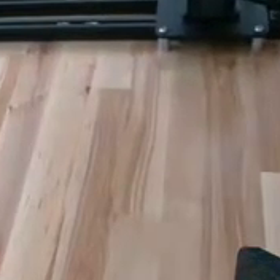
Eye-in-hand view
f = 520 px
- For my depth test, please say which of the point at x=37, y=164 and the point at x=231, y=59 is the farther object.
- The point at x=231, y=59
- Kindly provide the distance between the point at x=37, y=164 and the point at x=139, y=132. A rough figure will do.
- Roughly 11 cm
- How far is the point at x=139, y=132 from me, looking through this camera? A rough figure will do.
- Roughly 54 cm
